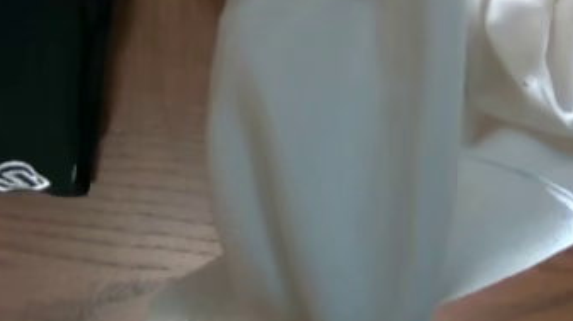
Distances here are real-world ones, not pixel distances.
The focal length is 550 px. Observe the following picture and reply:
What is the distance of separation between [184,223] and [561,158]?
7.69 inches

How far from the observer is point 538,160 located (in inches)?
10.90

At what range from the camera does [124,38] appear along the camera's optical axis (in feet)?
0.845

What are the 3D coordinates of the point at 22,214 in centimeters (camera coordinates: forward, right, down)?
(26.7, -11.8, 2.4)

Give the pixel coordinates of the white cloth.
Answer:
(349, 119)

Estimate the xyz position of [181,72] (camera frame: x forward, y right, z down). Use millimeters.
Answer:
(261, -48, -41)

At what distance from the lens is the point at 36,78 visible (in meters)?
0.209

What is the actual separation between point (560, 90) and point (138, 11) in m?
0.210

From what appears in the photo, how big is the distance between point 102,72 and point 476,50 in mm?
176

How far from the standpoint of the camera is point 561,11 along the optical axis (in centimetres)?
26.5

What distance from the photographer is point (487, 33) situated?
26.4 cm

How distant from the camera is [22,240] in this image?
268mm

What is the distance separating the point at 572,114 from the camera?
27.0 cm

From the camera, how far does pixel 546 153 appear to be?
27.7 cm

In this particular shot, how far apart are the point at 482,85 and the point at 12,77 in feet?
0.681
